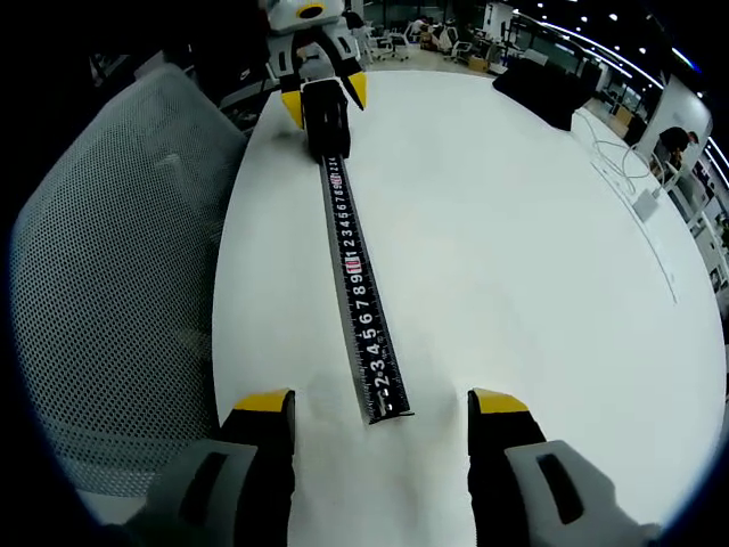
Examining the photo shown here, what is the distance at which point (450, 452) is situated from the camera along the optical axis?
121 mm

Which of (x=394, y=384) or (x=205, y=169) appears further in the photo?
(x=205, y=169)

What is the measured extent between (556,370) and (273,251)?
0.252 metres

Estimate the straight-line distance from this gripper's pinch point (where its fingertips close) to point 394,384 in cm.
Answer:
1.1

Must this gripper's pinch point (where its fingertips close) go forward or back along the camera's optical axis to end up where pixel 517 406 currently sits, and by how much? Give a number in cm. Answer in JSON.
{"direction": "back", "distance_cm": 4.7}

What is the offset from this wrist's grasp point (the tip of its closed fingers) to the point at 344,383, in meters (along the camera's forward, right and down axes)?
(0.020, -0.023, 0.004)

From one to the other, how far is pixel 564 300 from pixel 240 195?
345 mm

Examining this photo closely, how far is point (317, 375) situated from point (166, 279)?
0.157 meters

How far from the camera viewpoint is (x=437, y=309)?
16.7 cm

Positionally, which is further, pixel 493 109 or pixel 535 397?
pixel 493 109

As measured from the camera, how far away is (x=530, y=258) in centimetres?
18.5

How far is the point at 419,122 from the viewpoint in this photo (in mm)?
293

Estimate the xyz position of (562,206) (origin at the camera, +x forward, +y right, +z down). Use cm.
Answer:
(21.7, 22.7, -8.9)

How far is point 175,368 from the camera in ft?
0.435

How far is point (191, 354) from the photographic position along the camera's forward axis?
0.503 feet

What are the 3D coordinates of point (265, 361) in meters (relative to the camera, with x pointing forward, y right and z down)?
(0.152, -0.076, 0.057)

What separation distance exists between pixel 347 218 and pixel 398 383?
13.4 cm

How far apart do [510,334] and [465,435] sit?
0.080 m

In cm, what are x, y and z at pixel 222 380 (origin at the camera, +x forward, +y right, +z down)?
(14.4, -11.3, 7.4)

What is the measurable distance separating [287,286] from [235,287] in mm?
50

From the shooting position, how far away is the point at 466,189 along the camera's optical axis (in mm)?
223

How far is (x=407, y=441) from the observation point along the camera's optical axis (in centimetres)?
12.7

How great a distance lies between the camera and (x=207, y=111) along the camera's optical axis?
0.725ft

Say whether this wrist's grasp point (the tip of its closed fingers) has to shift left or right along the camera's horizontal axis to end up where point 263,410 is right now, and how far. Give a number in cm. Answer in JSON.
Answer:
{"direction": "left", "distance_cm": 4.9}

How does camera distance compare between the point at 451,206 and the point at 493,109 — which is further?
the point at 493,109

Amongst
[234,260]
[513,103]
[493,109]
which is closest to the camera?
[234,260]

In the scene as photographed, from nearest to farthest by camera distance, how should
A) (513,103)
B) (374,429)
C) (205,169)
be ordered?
(374,429) < (205,169) < (513,103)
